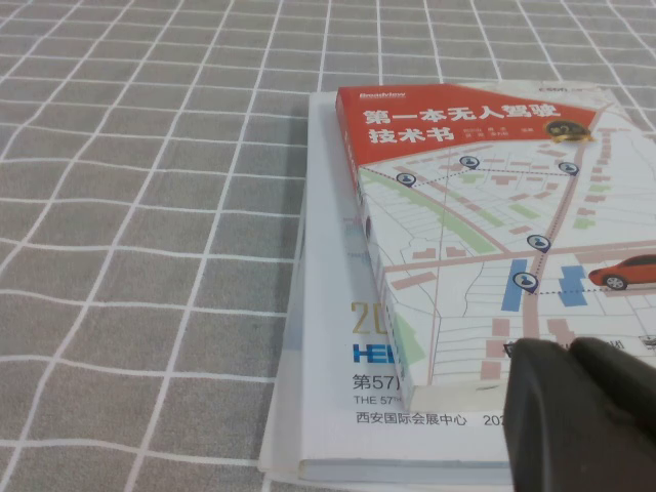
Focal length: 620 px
1. Depth estimate for the surface at 617,130, please.
14.4 inches
2. i need the depth for the surface at 337,141
15.1 inches
3. For this image, determine the depth of the surface at 296,120.
17.4 inches
4. Depth reading at the surface at 303,67?
20.1 inches
5. Judging from the image, how far is the surface at 303,67 from the surface at 537,152?
9.2 inches
